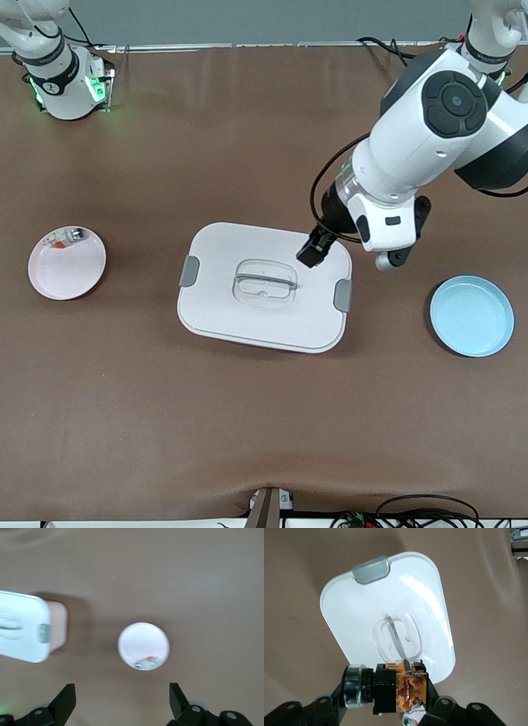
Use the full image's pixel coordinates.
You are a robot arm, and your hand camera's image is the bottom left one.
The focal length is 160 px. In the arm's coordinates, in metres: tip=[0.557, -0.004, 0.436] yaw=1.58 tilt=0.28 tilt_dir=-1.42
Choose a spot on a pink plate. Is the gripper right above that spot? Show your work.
Pink plate: at (143, 645)
Spot straight below the gripper: (161, 625)
Offset right in the picture ≈ -0.064 m
Offset up in the picture ≈ -0.077 m
Picture right, in the arm's axes = (cos(yaw), sin(yaw)) = (cos(1.58), sin(1.58)) = (-0.009, 1.000)
Picture up, in the arm's axes = (-sin(yaw), cos(yaw)) = (-1.000, -0.009)
Move = offset right × picture right + offset up × picture up = -0.064 × (-0.009, 1.000) + (-0.077) × (-1.000, -0.009) = (0.078, -0.063) m
New position = tip + move = (0.557, -0.004) + (0.078, -0.063) = (0.635, -0.067) m
Distance to move = √(0.078² + (-0.063)²) = 0.100 m
Lined up (within 0.02 m)? 0.100 ≥ 0.02, so no
